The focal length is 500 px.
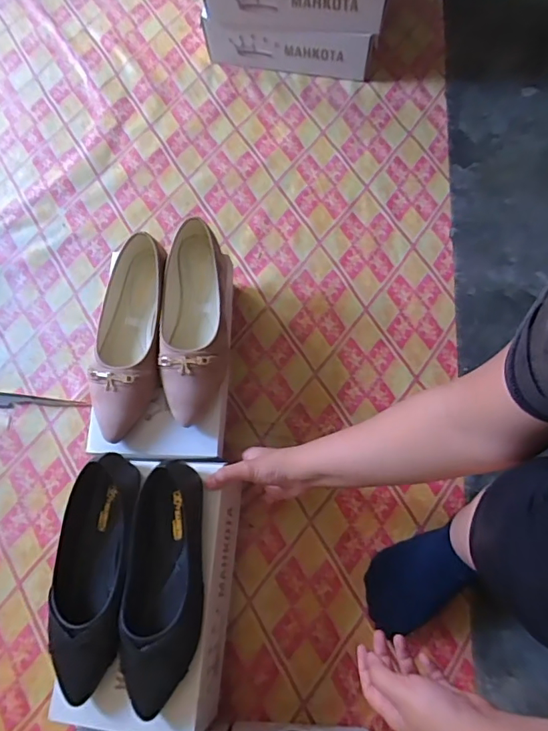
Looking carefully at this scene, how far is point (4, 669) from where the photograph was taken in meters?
0.636

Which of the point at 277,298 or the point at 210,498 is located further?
the point at 277,298

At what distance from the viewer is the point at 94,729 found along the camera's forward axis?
532 millimetres

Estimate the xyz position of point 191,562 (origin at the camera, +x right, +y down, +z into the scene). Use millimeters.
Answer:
(-90, 215, 550)

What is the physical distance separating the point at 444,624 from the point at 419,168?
697 mm

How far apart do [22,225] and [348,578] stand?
735 millimetres

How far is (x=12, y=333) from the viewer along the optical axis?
0.774m

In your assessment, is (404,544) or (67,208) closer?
(404,544)

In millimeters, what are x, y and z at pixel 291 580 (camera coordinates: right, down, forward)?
(22, 283, 663)

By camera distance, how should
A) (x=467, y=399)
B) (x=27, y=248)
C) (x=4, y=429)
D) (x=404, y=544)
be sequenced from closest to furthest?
(x=467, y=399), (x=404, y=544), (x=4, y=429), (x=27, y=248)

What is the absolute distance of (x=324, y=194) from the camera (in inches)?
33.09

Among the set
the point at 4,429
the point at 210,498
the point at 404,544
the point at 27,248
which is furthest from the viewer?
the point at 27,248

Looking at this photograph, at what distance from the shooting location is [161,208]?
32.77 inches

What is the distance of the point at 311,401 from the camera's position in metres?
0.734

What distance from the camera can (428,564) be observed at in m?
0.602

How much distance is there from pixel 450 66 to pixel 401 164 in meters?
0.258

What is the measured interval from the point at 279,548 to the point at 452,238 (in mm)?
544

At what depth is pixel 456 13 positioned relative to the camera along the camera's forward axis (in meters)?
0.952

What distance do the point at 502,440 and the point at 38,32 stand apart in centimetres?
105.4

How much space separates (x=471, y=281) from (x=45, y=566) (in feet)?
2.430

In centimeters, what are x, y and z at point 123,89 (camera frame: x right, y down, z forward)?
(-26.7, -49.1, 89.5)

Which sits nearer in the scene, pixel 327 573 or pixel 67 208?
pixel 327 573

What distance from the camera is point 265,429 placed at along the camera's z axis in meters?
0.721
